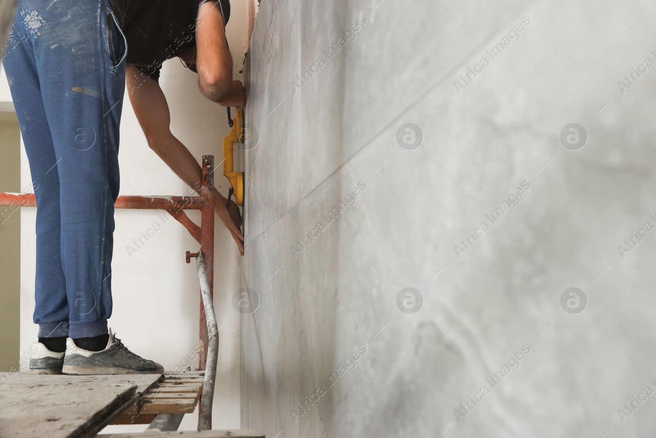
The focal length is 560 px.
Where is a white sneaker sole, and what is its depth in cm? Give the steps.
Location: (102, 370)
Edges: (62, 369), (162, 372)
Size in pixels = sqrt((162 - 62)^2 + (372 - 369)^2) = 100 px
Physical size: about 26.3 cm
Distance from the camera = focal length * physical size / size in pixels = 560 * 26.3 / 100 = 147.3 cm
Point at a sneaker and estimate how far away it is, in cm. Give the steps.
Location: (106, 360)
Edges: (64, 357), (162, 368)
Size in pixels = sqrt((162 - 64)^2 + (368 - 357)^2) = 99 px
Physical size: about 26.1 cm
Distance from the camera = focal length * physical size / size in pixels = 560 * 26.1 / 99 = 147.6 cm
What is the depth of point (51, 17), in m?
1.477
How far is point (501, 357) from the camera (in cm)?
67.3
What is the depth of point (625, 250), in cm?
61.6
